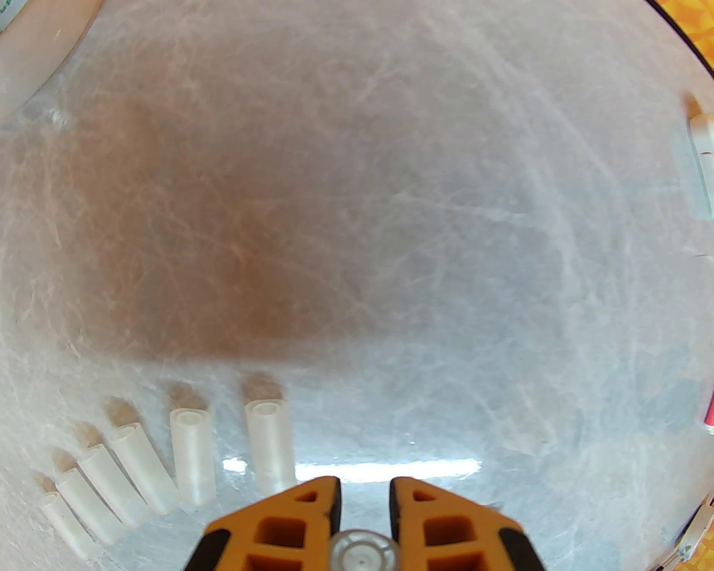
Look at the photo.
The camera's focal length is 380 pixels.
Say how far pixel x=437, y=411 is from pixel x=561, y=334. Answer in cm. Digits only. 7.0
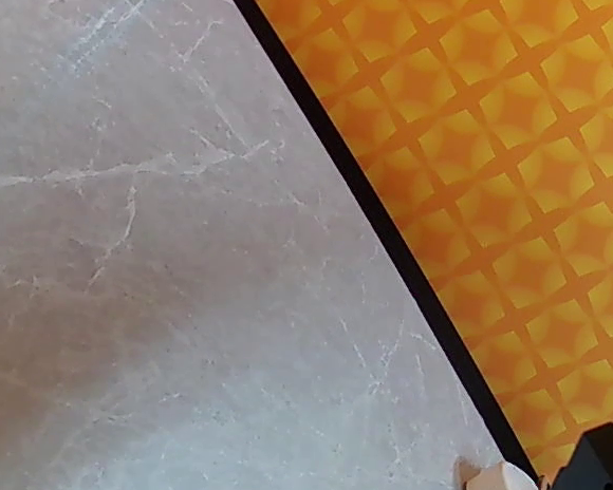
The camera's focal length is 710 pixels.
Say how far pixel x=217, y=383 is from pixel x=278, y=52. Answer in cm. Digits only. 44.6
